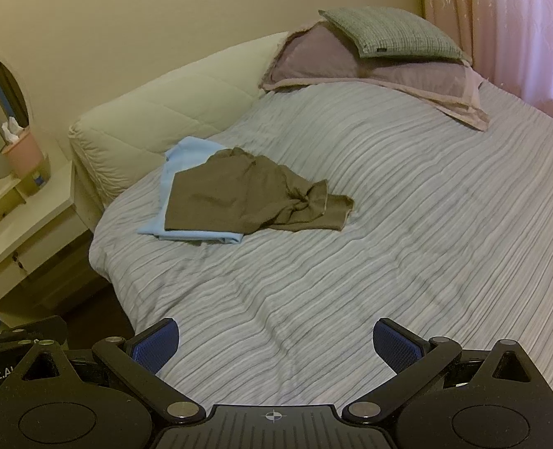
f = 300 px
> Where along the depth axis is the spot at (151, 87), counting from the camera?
95.2 centimetres
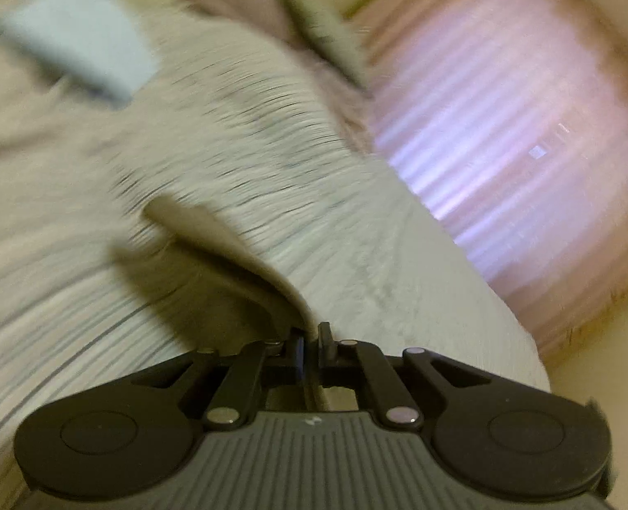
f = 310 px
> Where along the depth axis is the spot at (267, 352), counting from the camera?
9.8 centimetres
